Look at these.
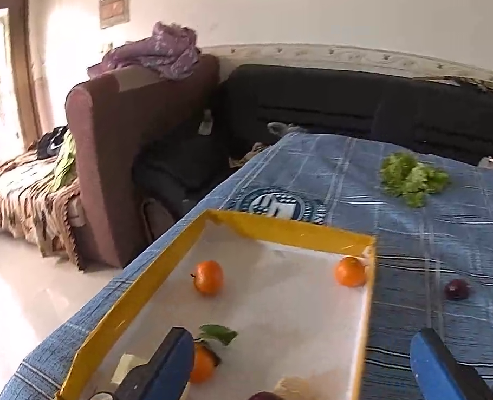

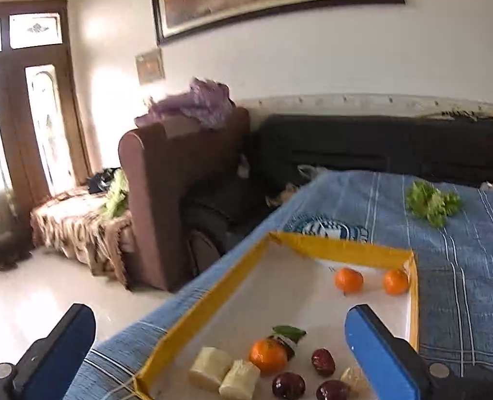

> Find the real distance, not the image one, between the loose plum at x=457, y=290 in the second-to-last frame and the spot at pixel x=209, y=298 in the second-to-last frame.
27.8 cm
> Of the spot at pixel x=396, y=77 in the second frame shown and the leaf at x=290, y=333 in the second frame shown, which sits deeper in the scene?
The more distant is the spot at pixel x=396, y=77 in the second frame shown.
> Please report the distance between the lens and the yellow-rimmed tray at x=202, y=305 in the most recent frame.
Its depth is about 30.7 cm.
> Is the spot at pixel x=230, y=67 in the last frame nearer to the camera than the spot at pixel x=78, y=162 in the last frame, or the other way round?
The spot at pixel x=230, y=67 in the last frame is nearer the lens.
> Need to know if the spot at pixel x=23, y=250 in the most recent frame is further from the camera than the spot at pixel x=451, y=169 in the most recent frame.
yes
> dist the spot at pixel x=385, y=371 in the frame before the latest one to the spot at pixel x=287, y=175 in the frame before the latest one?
The distance is about 41.4 cm.
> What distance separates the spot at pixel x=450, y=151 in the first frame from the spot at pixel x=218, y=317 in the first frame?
Somewhere around 141.5 cm.
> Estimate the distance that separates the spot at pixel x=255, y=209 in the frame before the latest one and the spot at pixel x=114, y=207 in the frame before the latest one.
They're about 107.5 cm apart.
